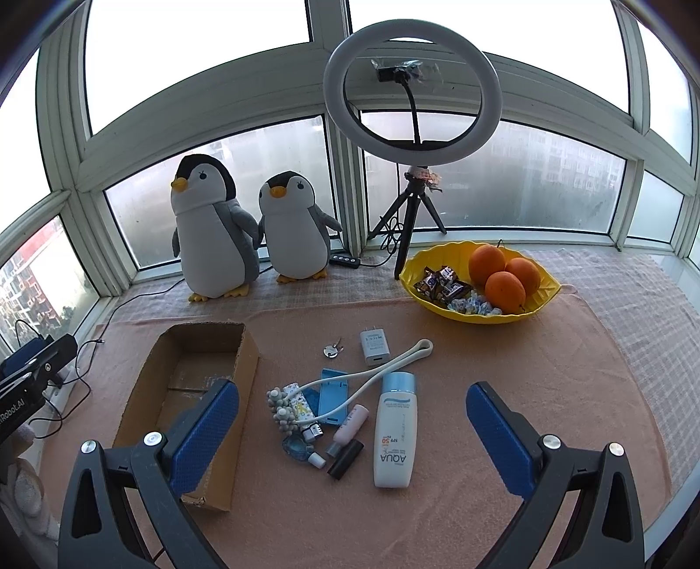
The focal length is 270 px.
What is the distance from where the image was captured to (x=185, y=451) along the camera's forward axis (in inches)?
2.49

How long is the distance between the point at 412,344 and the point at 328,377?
0.440 feet

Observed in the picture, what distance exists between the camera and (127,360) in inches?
16.01

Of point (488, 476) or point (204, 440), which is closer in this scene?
point (204, 440)

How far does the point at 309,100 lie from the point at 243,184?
0.236 metres

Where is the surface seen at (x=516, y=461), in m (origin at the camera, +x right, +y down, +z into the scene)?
(0.052, 0.049, 0.063)

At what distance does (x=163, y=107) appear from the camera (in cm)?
32.4

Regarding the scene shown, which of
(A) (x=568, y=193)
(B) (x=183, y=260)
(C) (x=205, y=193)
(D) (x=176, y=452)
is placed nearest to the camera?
(D) (x=176, y=452)

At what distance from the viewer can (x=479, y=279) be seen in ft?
1.493

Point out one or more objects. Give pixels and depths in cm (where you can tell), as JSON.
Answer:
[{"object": "bead string", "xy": [280, 405]}, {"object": "white sunscreen tube", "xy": [395, 429], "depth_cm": 27.4}, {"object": "white charger plug", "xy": [374, 347], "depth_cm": 37.1}, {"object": "yellow bowl", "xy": [538, 302], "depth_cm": 40.2}, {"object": "black tube", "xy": [346, 458], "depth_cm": 26.2}, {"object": "small pink bottle", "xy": [348, 423], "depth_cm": 29.3}]

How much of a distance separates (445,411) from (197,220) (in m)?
0.517

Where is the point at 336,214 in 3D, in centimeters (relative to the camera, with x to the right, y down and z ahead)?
(-3.2, -19.6, 56.5)

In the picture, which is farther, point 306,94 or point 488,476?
point 306,94

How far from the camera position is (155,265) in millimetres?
638

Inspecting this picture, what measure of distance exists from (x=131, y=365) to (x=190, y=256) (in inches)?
10.18

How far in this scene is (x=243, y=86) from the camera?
328 mm

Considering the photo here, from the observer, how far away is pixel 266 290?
0.533 metres

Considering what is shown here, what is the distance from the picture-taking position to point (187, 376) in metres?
0.369
